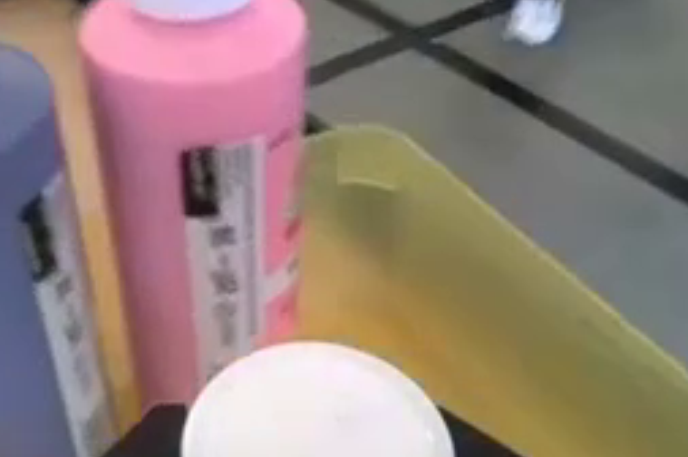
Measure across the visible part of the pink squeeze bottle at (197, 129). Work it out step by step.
Physical span ≈ 4.5 cm
Edge pixels: (102, 146), (303, 111)
Span in pixels = sqrt((303 - 102)^2 + (146 - 111)^2) = 204 px
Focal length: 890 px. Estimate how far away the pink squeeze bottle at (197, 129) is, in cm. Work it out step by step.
Distance from the camera = focal length * physical span / span in pixels = 890 * 4.5 / 204 = 19.6 cm
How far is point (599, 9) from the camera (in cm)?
218.5
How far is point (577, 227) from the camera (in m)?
1.602
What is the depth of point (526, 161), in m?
1.749
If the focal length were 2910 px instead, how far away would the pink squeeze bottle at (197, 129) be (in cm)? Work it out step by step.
Distance from the camera = focal length * physical span / span in pixels = 2910 * 4.5 / 204 = 64.2 cm
